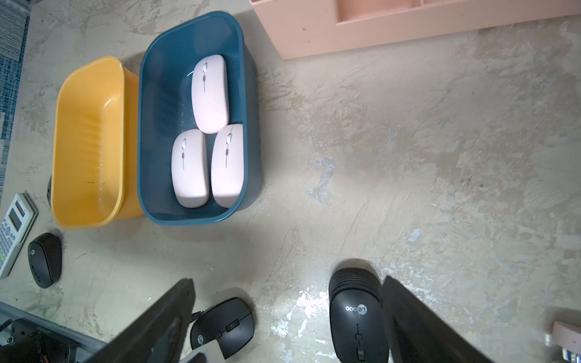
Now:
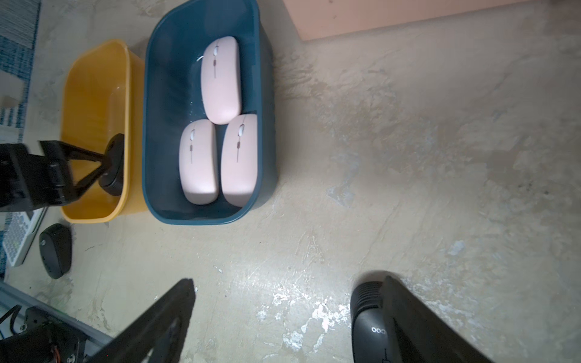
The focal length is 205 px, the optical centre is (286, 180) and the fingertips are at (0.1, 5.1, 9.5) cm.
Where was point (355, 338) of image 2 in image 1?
[332, 319]
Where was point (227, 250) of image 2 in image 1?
[218, 248]
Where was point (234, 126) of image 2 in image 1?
[222, 135]
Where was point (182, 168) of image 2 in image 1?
[174, 174]
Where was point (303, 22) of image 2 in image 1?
[283, 44]
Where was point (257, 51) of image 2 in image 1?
[242, 68]
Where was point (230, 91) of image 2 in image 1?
[219, 103]
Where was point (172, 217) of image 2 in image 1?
[166, 219]
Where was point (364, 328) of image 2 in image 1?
[339, 308]
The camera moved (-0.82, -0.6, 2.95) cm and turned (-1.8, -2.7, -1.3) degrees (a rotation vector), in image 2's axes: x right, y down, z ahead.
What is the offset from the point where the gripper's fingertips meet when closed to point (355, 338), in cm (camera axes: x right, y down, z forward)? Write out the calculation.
Match in image 1: (332, 319)
Lens distortion: small
Corrected for the turn = (332, 319) rotated by (1.8, 2.7, 1.3) degrees = (338, 312)
Disparity in y = 312 - 338 = -26 px
Pixels from centre = 312 - 180 = 132 px
Depth = (focal length · move down - pixels from centre · move ahead) / disparity = (205 · (-0.6) - 132 · 2.95) / (-26) = (-123 - 389.4) / (-26) = -512.4 / (-26) = 19.7 cm
Right of the camera ≈ 6.6 cm
Down from the camera ≈ 14.3 cm
From the fingertips = (right, down, depth) - fingertips = (6.6, 14.3, 19.7) - (0.1, 5.1, 9.5) = (6.5, 9.2, 10.2) cm
If I closed now, would that point be between the fingertips? no
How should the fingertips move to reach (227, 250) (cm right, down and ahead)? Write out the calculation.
Match in image 1: (218, 248)
Lens distortion: small
Corrected for the turn = (218, 248) rotated by (1.8, 2.7, 1.3) degrees = (228, 239)
Disparity in y = 239 - 250 = -11 px
Pixels from centre = 239 - 180 = 59 px
Depth = (focal length · move down - pixels from centre · move ahead) / disparity = (205 · (-0.6) - 59 · 2.95) / (-11) = (-123 - 174.05) / (-11) = -297.05 / (-11) = 27.0 cm
Right of the camera ≈ -7.9 cm
Down from the camera ≈ 8.6 cm
From the fingertips = (right, down, depth) - fingertips = (-7.9, 8.6, 27.0) - (0.1, 5.1, 9.5) = (-8.0, 3.5, 17.5) cm
If I closed now, would that point be between the fingertips? no
